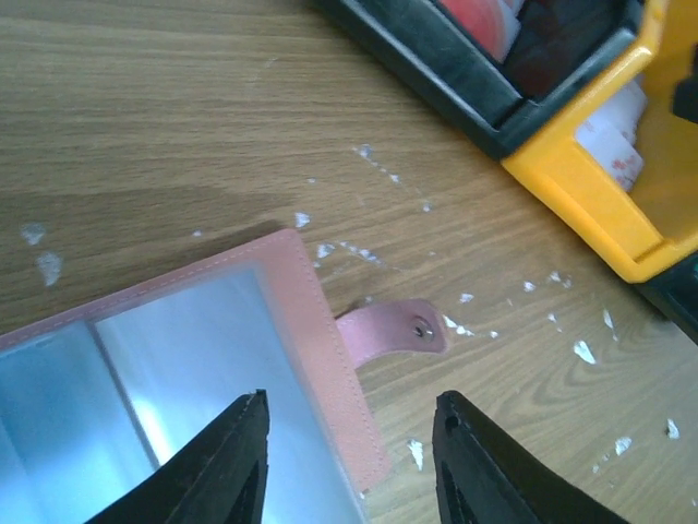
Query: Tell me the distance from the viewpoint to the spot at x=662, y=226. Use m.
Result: Depth: 0.233m.
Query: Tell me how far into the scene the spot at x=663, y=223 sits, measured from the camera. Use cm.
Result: It's 23.3cm away.
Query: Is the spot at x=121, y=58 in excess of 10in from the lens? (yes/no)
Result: No
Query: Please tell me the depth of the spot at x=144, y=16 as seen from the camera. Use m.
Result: It's about 0.145m away.
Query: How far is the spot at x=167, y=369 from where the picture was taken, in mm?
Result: Depth: 137mm.
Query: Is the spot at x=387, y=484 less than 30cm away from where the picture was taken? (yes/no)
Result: Yes
